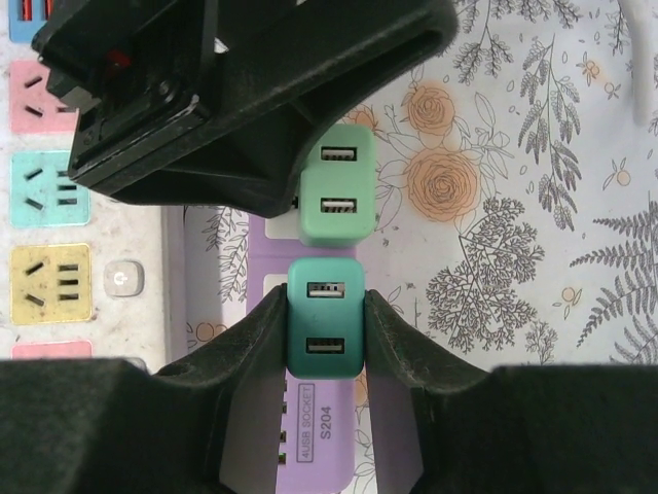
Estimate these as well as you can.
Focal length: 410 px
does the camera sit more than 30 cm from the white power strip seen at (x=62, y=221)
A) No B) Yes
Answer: A)
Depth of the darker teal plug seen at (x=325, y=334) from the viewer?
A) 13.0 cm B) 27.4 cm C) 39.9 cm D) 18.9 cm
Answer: A)
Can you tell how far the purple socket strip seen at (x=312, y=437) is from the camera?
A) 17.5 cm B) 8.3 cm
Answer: A)
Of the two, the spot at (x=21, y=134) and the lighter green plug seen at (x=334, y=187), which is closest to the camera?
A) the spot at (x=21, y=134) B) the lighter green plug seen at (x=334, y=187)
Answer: B)
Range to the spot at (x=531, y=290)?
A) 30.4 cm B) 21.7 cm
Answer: B)
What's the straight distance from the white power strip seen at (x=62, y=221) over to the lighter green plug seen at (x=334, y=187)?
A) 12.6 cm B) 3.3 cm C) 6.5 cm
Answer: A)
